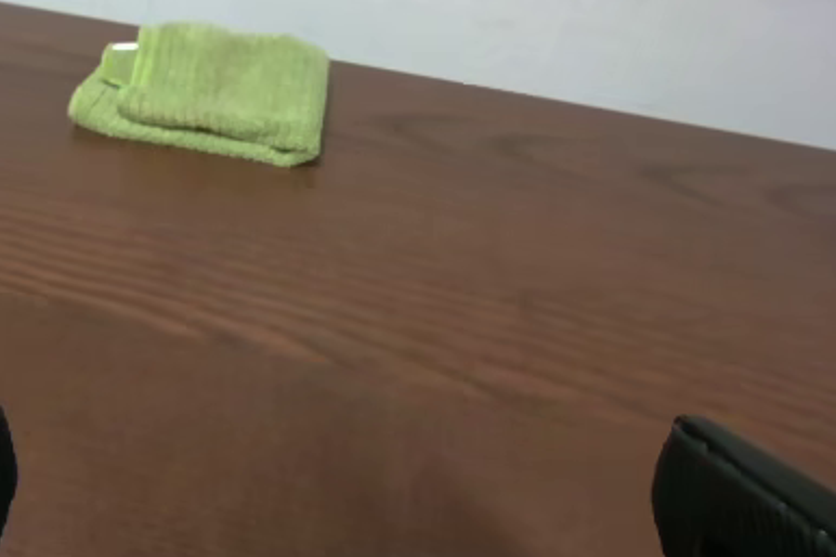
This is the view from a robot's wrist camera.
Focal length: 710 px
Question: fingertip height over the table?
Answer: about 0.163 m

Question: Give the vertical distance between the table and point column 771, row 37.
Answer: about 0.079 m

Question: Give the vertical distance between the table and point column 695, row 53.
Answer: about 0.055 m

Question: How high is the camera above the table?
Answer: about 0.244 m

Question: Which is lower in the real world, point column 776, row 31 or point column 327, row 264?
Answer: point column 327, row 264

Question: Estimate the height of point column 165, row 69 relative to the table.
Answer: about 0.036 m

